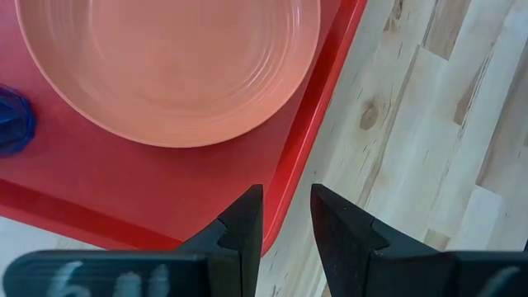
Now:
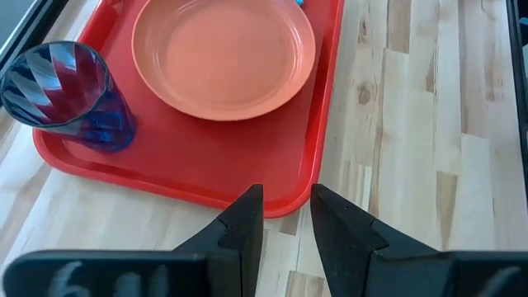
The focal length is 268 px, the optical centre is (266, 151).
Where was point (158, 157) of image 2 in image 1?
[66, 172]
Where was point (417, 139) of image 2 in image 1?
[419, 186]
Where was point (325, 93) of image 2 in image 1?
[316, 113]
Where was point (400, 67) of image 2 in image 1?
[431, 79]
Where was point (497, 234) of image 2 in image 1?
out of view
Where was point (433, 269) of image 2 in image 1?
on the gripper
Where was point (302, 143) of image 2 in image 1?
[269, 176]
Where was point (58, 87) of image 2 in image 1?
out of view
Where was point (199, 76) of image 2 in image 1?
[137, 51]
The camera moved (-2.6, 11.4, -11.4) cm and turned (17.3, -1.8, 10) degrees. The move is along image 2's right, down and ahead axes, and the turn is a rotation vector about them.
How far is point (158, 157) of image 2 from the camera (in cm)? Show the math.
Match in image 1: (66, 172)
Lens distortion: small
Corrected for the turn = (66, 172) rotated by (-17.3, 1.8, -10) degrees = (75, 294)
Parallax in y = 294 − 157 = 137 px
Pixels from centre = 294 − 151 = 143 px
Depth = (focal length × move down − pixels from centre × move ahead) ÷ parallax = (268 × 11.4 − 143 × (-11.4)) ÷ 137 = (3055.2 − (-1630.2)) ÷ 137 = 4685.4 ÷ 137 = 34.2 cm
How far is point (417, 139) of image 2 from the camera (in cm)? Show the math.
Match in image 1: (419, 186)
Lens distortion: small
Corrected for the turn = (419, 186) rotated by (-17.3, 1.8, -10) degrees = (454, 244)
Parallax in y = 244 − 139 = 105 px
Pixels from centre = 244 − 151 = 93 px
Depth = (focal length × move down − pixels from centre × move ahead) ÷ parallax = (268 × 11.4 − 93 × (-11.4)) ÷ 105 = (3055.2 − (-1060.2)) ÷ 105 = 4115.4 ÷ 105 = 39.2 cm
